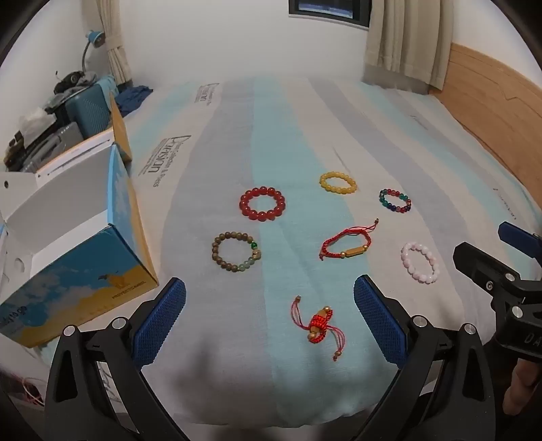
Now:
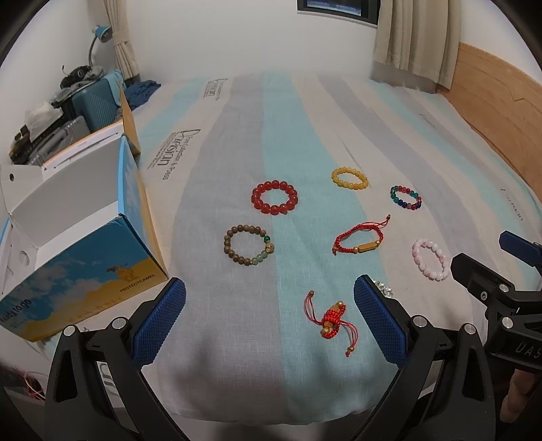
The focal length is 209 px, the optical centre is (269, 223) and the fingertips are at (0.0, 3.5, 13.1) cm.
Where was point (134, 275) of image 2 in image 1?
[125, 282]
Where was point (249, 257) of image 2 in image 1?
[236, 264]
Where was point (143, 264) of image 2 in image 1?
[134, 271]
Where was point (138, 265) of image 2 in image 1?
[129, 273]
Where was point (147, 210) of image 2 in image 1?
[138, 217]
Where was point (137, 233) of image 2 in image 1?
[126, 242]
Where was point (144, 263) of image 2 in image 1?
[135, 270]
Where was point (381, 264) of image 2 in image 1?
[369, 268]
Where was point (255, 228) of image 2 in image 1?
[242, 235]
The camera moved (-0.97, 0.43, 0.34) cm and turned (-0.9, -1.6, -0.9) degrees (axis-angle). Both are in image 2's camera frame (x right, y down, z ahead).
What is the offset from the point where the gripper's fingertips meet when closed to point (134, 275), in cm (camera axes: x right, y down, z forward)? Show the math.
In image 1: (125, 282)
Lens distortion: too large to triangulate
Estimated depth ≈ 19.7 cm
Right of the camera ≈ -15.4 cm
Down from the camera ≈ 5.9 cm
Offset = (right, down, depth) − fingertips = (-15.4, 5.9, 19.7) − (0.0, 3.5, 13.1) = (-15.4, 2.4, 6.6) cm
Would the fingertips close on that exact spot? no
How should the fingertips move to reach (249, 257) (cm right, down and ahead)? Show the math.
In image 1: (236, 264)
Lens distortion: small
Corrected for the turn = (236, 264) rotated by (0.9, 1.6, 0.9) degrees = (241, 260)
Shift in x = 241 − 249 = -8 px, too small to triangulate
Estimated depth ≈ 25.9 cm
Right of the camera = (x − centre x) × depth / focal length = (249 − 269) × 25.9 / 209 = -2.5 cm
Down from the camera = (y − centre y) × depth / focal length = (257 − 223) × 25.9 / 209 = 4.2 cm
Offset = (right, down, depth) − fingertips = (-2.5, 4.2, 25.9) − (0.0, 3.5, 13.1) = (-2.5, 0.7, 12.8) cm
Would the fingertips close on that exact spot? no
